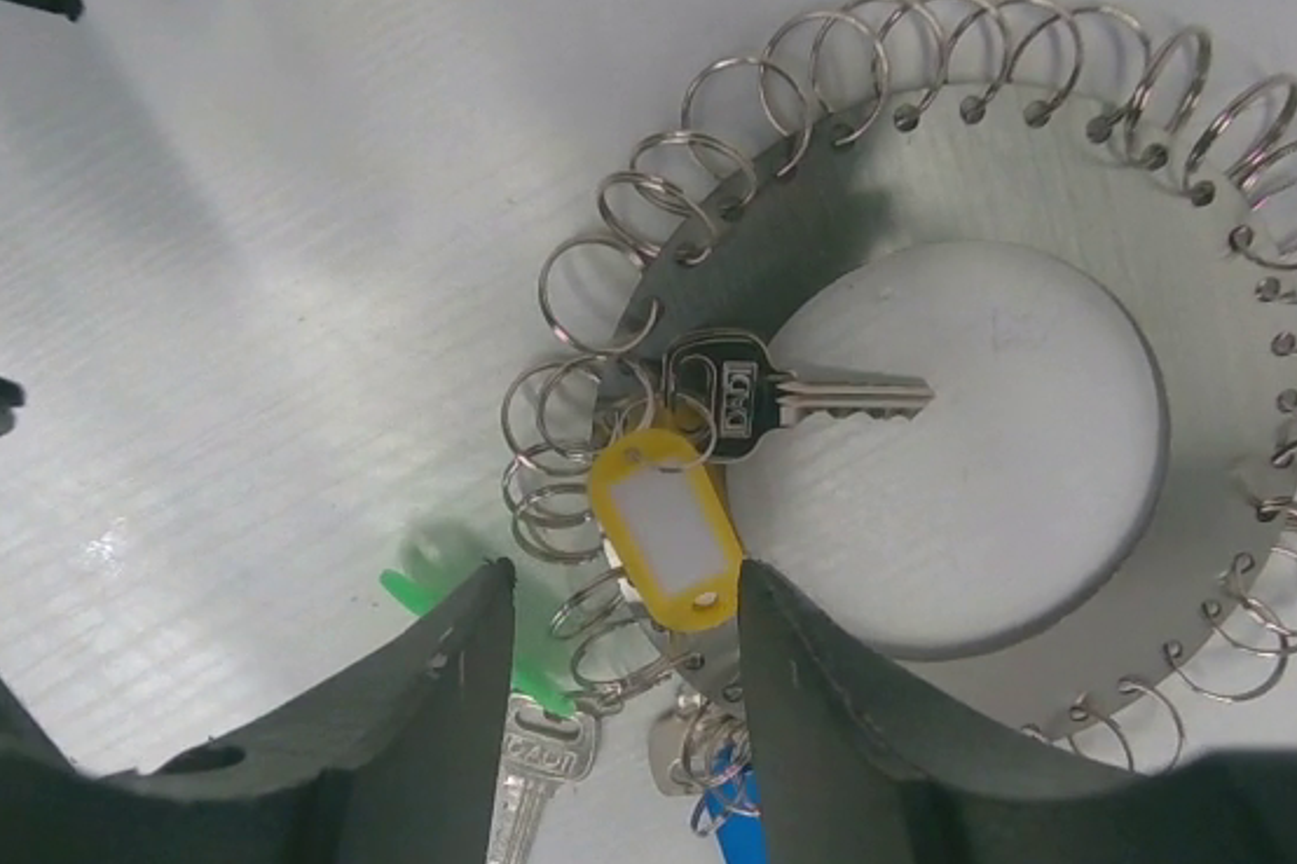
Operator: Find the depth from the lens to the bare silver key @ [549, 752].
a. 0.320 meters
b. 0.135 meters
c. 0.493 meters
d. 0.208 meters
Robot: d
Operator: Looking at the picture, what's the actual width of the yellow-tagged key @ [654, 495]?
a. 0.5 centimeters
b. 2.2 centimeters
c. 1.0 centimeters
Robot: b
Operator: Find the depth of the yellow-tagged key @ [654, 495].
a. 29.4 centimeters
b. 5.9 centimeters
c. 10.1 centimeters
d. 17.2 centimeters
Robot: d
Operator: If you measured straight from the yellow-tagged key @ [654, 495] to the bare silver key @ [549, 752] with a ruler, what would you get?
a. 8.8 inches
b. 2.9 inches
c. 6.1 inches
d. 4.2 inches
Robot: b
